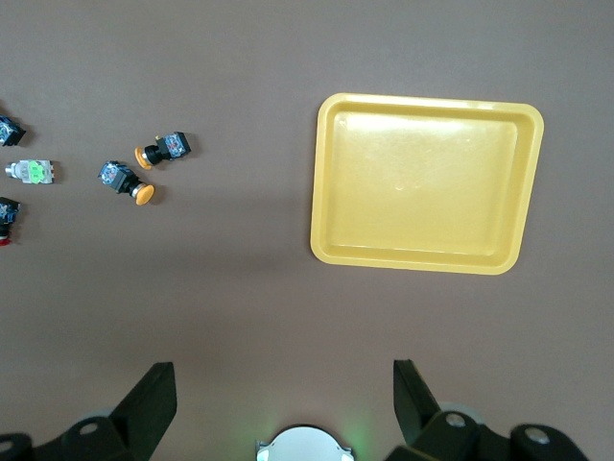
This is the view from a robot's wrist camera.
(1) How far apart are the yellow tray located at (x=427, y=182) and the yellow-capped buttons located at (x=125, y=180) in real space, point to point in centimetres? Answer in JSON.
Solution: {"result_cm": 48.2}
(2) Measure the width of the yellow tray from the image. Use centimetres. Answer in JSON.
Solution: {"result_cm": 33.6}
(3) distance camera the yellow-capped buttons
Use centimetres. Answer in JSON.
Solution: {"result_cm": 58.7}
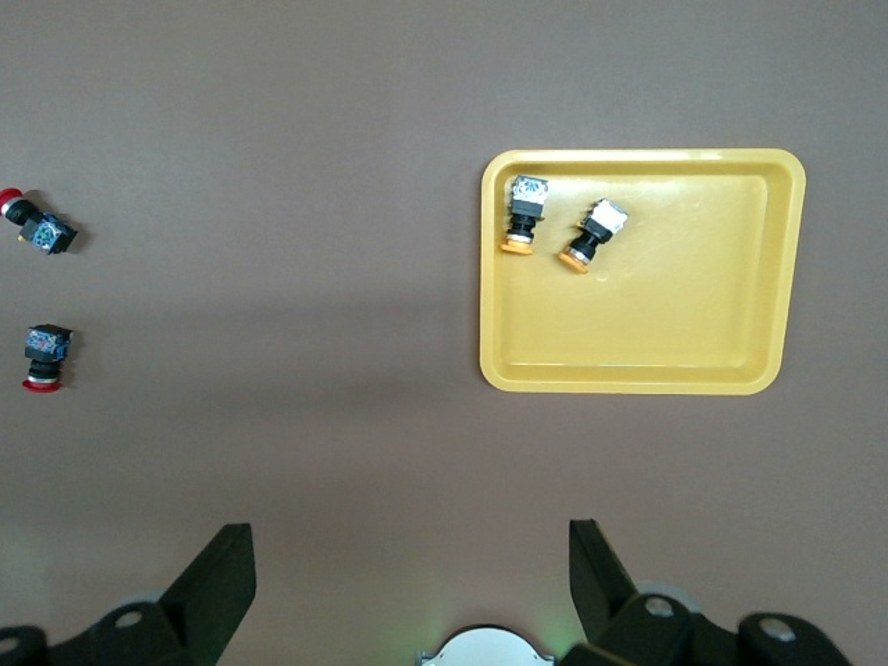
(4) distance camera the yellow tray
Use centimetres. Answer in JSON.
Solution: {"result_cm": 61.4}
